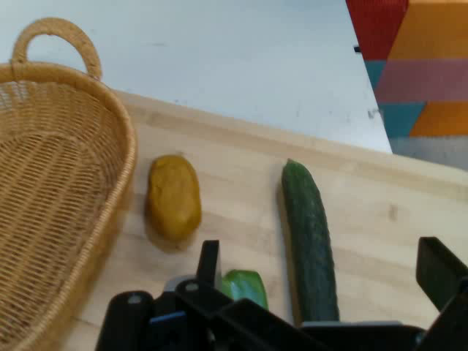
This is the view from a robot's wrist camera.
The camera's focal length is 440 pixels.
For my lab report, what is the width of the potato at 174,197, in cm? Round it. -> 5 centimetres
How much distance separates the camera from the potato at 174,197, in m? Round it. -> 0.43 metres
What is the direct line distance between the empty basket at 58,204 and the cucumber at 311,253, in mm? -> 272 millimetres
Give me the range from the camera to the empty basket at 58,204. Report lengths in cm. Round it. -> 48 centimetres
